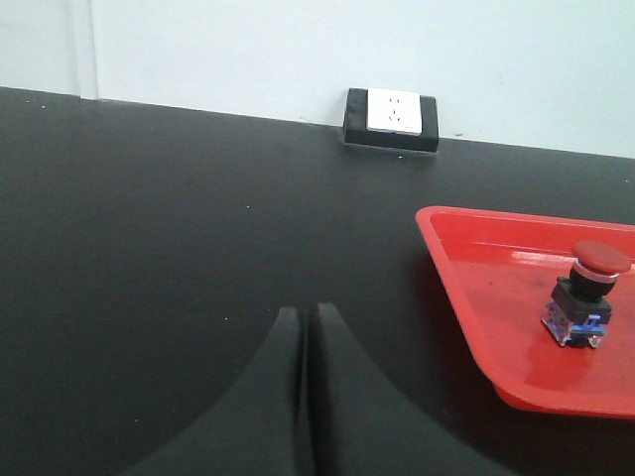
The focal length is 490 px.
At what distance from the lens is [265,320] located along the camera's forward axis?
0.370m

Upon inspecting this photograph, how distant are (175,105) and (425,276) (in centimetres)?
57.1

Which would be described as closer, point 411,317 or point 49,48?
point 411,317

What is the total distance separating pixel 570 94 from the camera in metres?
0.821

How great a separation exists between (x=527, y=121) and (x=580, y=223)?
0.382 m

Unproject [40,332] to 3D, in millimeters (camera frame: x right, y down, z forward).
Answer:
(-181, 79, 334)

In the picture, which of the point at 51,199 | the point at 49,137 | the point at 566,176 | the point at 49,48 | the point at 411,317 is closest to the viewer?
the point at 411,317

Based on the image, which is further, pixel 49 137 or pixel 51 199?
pixel 49 137

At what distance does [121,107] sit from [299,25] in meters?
0.317

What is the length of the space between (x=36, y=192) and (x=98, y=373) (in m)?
0.281

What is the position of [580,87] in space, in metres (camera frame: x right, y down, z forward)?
(0.447, -0.212, 0.815)

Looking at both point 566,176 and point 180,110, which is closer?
point 566,176

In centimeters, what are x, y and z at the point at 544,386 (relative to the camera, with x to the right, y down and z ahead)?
(16.0, 11.5, 33.6)

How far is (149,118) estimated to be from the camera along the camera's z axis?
2.521ft

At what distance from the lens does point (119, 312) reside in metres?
0.360

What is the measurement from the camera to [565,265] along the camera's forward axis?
491 millimetres

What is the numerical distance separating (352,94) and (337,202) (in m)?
0.295

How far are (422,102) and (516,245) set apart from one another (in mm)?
364

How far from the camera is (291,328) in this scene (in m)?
0.103

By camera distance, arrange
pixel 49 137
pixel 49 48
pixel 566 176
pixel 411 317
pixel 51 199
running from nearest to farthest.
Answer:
1. pixel 411 317
2. pixel 51 199
3. pixel 49 137
4. pixel 566 176
5. pixel 49 48

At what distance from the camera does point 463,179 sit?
2.245ft

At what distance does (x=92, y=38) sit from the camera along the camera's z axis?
791 mm

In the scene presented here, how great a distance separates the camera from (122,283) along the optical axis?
0.392m
